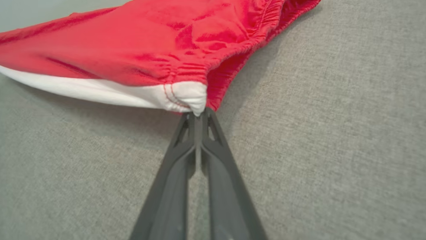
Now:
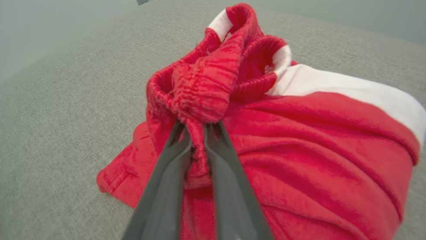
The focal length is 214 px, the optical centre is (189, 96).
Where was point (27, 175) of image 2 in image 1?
[4, 84]
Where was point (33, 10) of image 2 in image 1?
out of view
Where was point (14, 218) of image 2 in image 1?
out of view
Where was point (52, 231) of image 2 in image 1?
[28, 95]
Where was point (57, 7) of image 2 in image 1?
[2, 9]
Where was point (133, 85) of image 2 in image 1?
hidden
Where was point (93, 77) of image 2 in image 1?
hidden
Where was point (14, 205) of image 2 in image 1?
out of view
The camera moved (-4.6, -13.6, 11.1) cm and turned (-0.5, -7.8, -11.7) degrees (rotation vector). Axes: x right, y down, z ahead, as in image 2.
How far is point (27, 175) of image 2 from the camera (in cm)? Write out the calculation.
In image 1: (4, 84)
Lens distortion: too large to triangulate
Estimated depth ≈ 19.1 cm
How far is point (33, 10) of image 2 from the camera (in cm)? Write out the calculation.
In image 1: out of view, so can't triangulate
Estimated depth ≈ 64.2 cm
